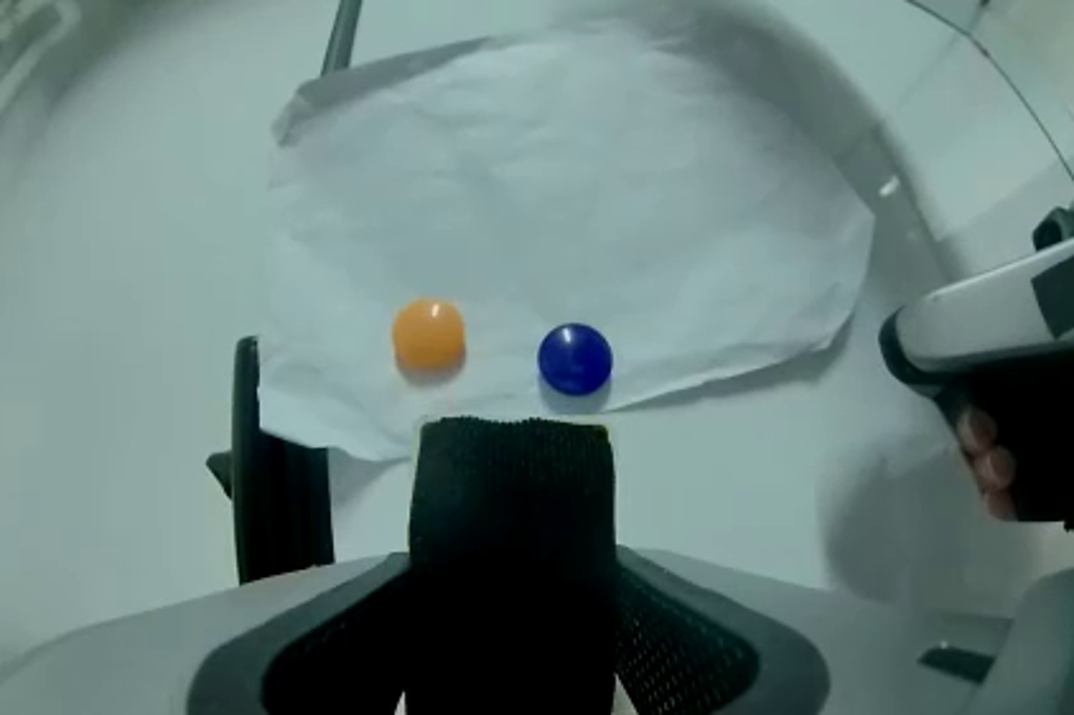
Q: how wide the blue magnet is in centimetres? Number only.
A: 2.8
Q: what is distance of the blue magnet to the camera
Measure in centimetres. Number only.
A: 14.3
Q: What's the distance from my viewpoint to the black eraser in centimetres? Number only.
A: 9.0
